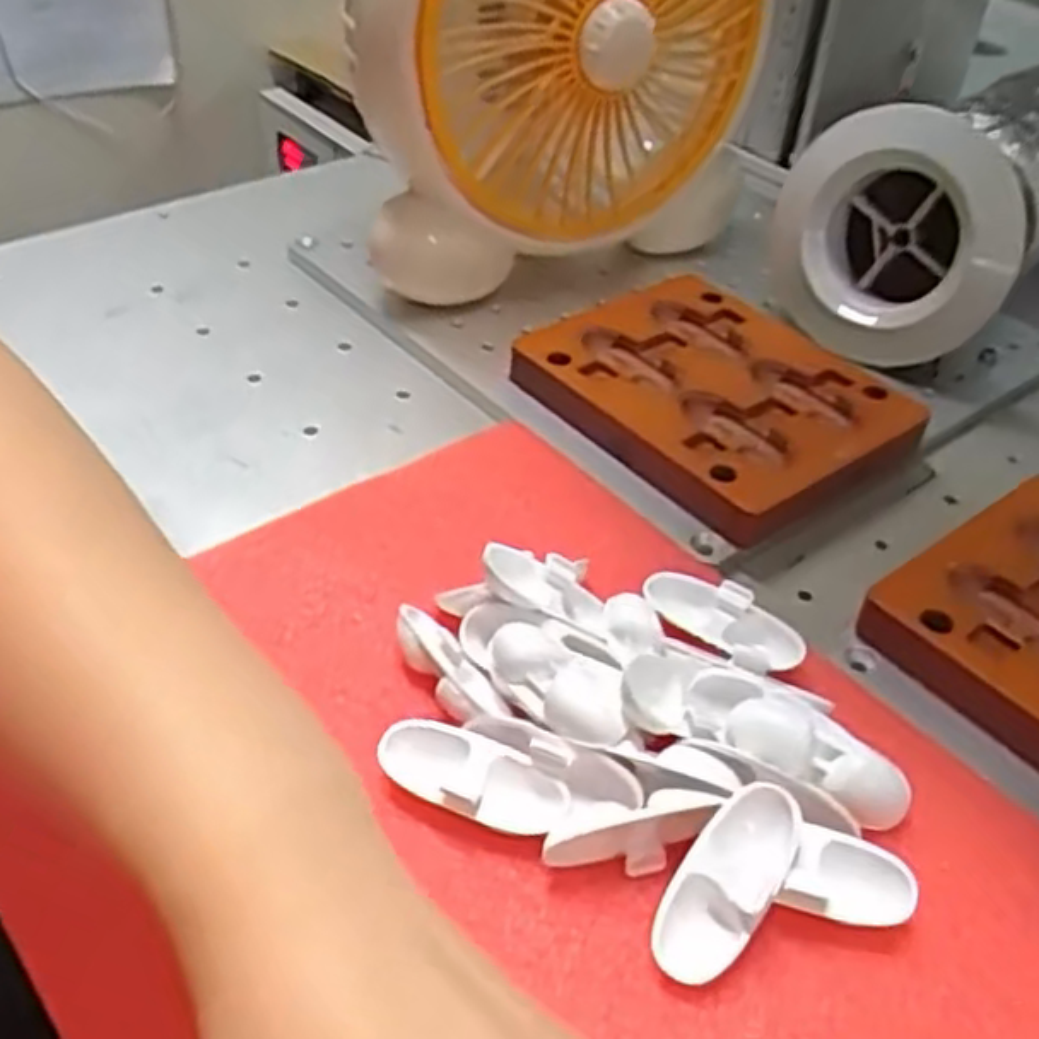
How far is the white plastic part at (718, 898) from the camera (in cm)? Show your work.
Endpoints: (783, 791), (669, 977)
True span ≈ 6.1 cm
Span in the image = √((783 − 669)² + (977 − 791)²) = 218 px
Focal length ≈ 1100 px
Distance from the camera = focal length × true span / span in the image = 1100 × 6.1 / 218 = 30.8 cm
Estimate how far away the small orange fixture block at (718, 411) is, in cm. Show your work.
Endpoints: (512, 348), (927, 422)
True span ≈ 19.1 cm
Span in the image = √((927 − 512)² + (422 − 348)²) = 422 px
Distance from the camera = focal length × true span / span in the image = 1100 × 19.1 / 422 = 49.8 cm
